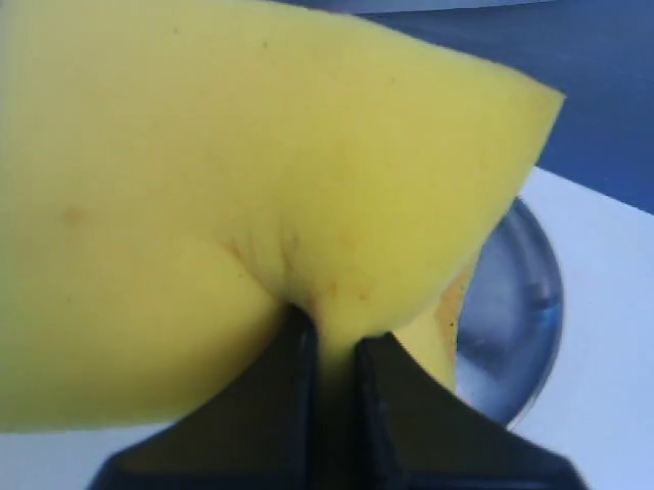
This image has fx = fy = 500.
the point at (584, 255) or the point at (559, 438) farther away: The point at (584, 255)
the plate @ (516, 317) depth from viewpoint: 343 mm
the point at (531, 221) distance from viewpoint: 375 mm
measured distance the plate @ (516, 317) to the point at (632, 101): 409 mm
